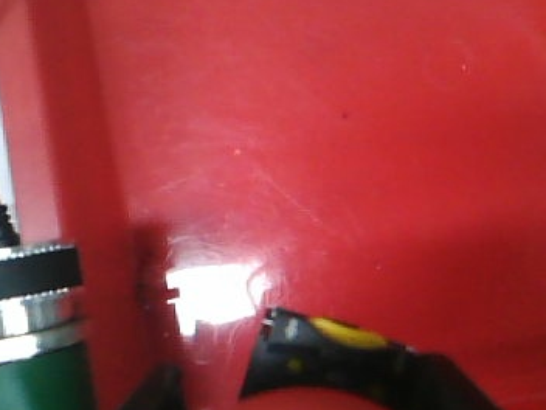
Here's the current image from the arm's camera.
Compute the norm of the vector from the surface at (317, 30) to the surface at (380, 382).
161mm.
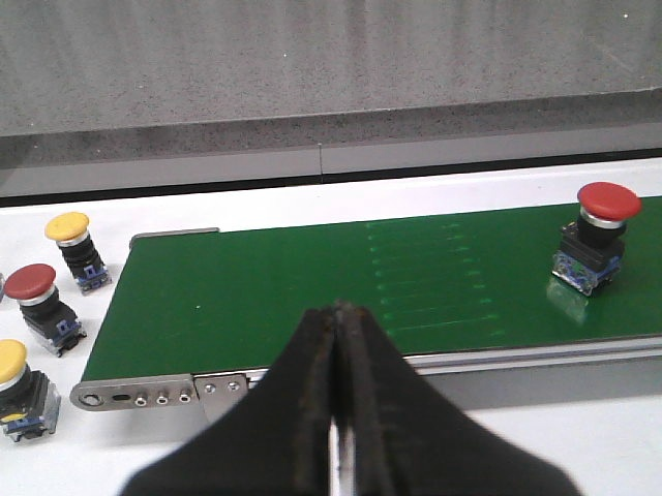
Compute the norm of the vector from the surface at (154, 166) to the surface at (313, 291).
317mm.
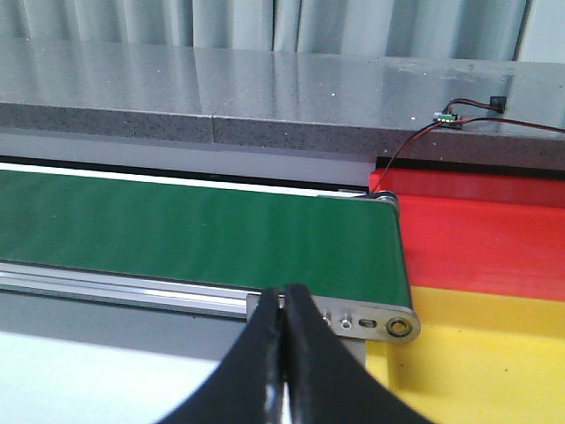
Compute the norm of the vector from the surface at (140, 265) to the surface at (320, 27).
938mm.
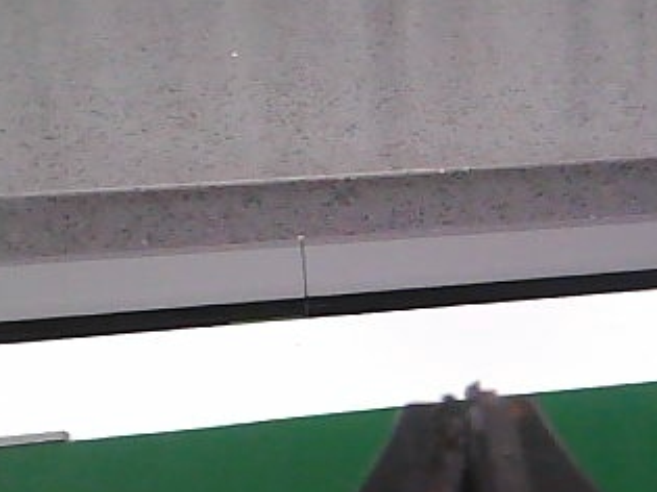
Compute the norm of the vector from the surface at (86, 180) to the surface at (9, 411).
127mm.
